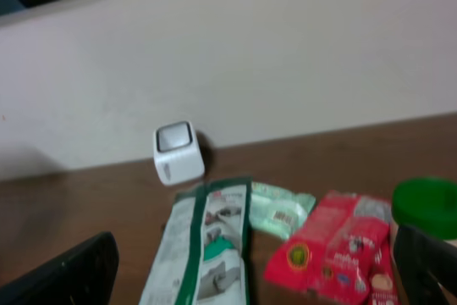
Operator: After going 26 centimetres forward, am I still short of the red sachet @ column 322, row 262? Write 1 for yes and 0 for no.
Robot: 0
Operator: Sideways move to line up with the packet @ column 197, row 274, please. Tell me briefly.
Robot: Looks like 6.1 centimetres left.
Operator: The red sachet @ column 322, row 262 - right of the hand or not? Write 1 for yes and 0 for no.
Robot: 1
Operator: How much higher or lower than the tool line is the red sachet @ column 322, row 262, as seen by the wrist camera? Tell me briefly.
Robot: A correction of 14.2 centimetres down.
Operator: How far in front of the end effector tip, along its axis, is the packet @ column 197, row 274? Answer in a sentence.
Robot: I'd say 15.1 centimetres.
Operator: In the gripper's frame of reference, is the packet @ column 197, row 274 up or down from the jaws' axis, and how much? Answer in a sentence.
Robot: Shift 18.2 centimetres down to line up.
